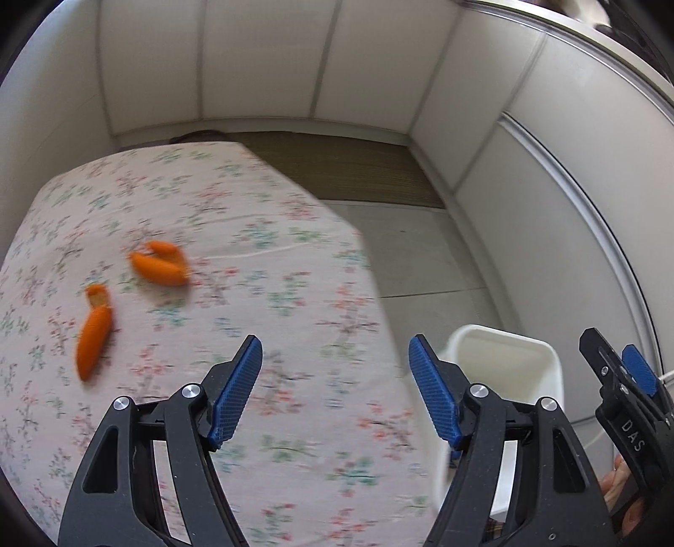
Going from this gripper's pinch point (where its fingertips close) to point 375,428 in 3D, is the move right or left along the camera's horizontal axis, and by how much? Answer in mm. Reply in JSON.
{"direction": "right", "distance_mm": 33}

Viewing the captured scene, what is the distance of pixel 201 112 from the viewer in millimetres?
683

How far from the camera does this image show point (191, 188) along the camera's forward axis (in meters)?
0.28

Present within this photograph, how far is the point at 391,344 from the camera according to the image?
0.785 feet

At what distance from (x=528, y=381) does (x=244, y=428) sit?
39.9 centimetres

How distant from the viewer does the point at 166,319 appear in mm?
199

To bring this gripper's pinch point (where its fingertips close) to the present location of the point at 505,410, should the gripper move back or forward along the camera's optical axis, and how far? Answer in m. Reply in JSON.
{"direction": "back", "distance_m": 0.070}

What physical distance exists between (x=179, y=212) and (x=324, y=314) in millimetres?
206

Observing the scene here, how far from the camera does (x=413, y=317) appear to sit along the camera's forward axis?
1.872 ft

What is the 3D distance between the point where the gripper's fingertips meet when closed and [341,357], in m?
0.10

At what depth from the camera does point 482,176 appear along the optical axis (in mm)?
601

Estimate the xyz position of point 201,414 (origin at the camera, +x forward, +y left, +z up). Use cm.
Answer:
(6.5, 4.2, -4.4)

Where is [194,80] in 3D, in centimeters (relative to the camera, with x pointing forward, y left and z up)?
(56.8, 46.2, 63.1)

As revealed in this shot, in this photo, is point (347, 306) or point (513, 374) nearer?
point (347, 306)

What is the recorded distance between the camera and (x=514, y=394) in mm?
322

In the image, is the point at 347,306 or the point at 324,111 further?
the point at 324,111

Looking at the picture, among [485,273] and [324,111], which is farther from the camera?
[324,111]

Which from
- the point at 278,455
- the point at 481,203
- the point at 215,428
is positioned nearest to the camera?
the point at 215,428

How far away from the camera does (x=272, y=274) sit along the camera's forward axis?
251mm

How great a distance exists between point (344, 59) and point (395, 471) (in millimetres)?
981

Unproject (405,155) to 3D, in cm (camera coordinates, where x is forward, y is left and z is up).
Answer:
(96.8, -28.3, 49.4)

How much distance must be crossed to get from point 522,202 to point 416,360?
0.60 m

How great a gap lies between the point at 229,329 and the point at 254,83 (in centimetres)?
82.2

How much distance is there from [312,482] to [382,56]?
1023mm

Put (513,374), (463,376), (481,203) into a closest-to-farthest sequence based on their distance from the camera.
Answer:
(463,376) < (513,374) < (481,203)

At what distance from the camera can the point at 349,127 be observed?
0.89 m

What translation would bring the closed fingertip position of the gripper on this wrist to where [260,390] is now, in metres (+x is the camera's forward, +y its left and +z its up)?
(0.059, 0.062, -0.058)
